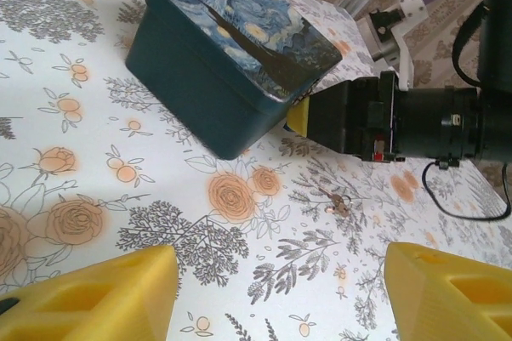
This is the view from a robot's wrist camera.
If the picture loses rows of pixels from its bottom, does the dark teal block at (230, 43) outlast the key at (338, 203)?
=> Yes.
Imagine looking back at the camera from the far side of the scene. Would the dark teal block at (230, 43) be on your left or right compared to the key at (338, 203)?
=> Right.
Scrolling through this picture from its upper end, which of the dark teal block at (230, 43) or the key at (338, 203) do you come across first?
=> The dark teal block.
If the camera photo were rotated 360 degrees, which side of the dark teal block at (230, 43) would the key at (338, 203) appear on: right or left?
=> Right.
